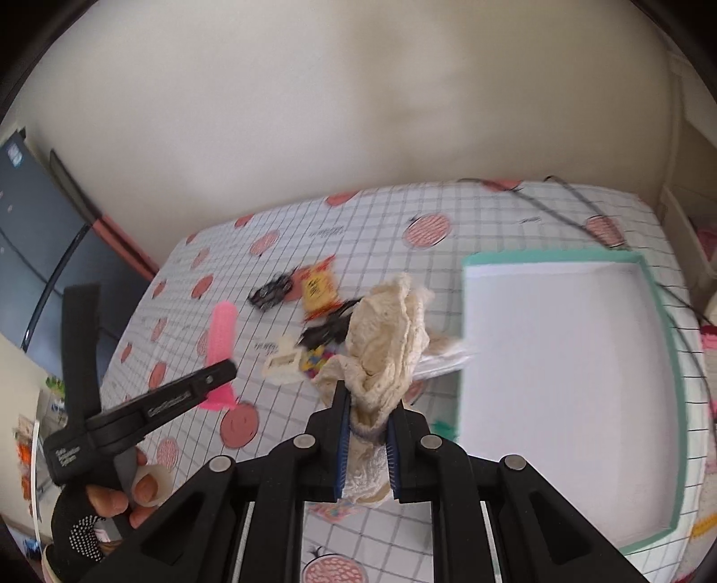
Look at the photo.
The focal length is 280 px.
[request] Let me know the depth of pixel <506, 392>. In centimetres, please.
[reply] ~21.3 cm.
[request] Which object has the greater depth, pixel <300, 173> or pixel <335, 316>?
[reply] Pixel <300, 173>.
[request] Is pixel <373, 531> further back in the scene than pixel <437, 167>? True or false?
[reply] False.
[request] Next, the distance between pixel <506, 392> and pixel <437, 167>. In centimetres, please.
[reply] ~43.0 cm.
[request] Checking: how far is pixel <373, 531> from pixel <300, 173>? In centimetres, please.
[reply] ~65.9 cm.
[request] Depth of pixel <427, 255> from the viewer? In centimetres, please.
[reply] ~33.7 cm.
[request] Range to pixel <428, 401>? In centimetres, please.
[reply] ~24.1 cm.
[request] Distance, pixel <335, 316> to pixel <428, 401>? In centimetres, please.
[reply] ~13.6 cm.
